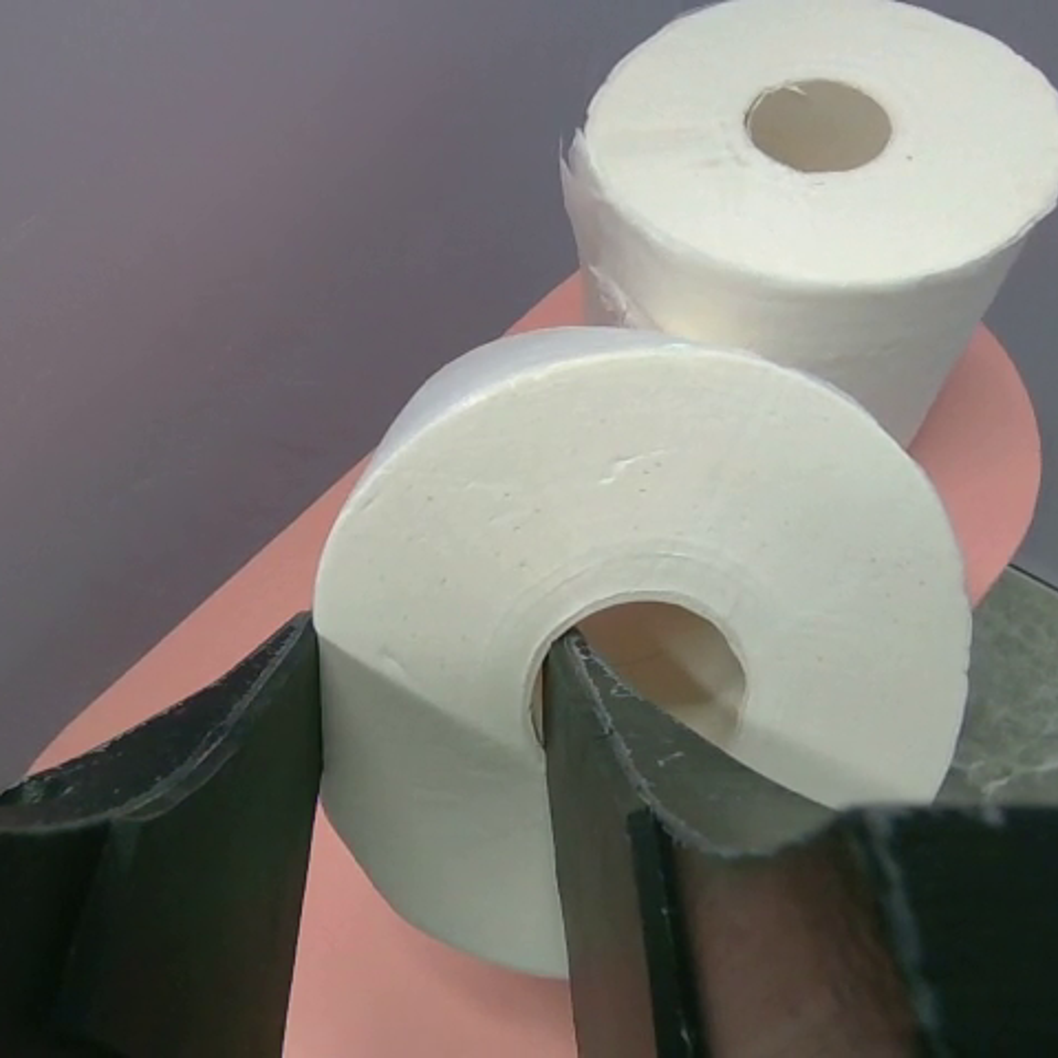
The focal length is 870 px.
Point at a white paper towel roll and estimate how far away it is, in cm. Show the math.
Pixel: (810, 181)
Edges: (593, 102), (1010, 263)
Size in pixels = sqrt((1010 - 593)^2 + (263 - 102)^2) = 447 px
Actual size ≈ 10.7 cm
Distance from the camera = focal length * actual size / size in pixels = 870 * 10.7 / 447 = 20.8 cm
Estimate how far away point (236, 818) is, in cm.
8.8
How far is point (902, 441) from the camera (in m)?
0.257
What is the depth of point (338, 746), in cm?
13.7
